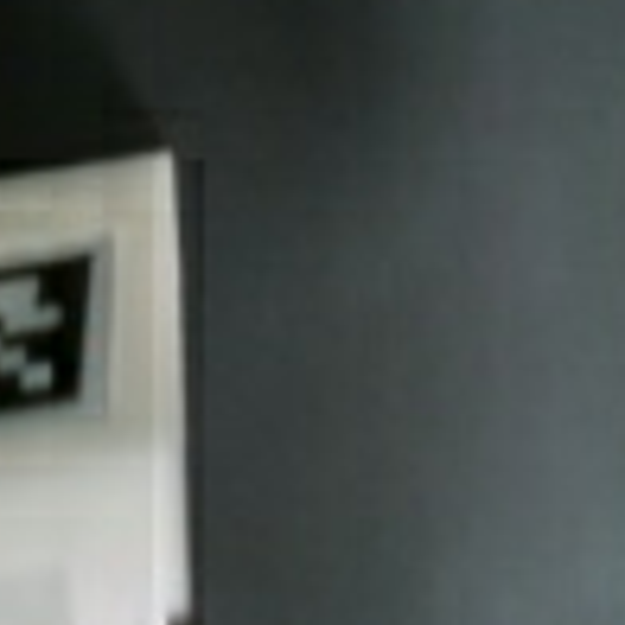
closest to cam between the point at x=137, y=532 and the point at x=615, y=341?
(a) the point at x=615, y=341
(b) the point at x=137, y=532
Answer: b
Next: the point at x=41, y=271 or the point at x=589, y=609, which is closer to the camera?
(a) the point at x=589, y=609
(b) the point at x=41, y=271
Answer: b
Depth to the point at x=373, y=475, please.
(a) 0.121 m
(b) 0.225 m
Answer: a
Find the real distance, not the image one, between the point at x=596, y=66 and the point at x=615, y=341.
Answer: 0.019 m.
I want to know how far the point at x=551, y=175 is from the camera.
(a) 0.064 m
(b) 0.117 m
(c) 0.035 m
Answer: b
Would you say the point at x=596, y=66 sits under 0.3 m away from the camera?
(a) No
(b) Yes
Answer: b
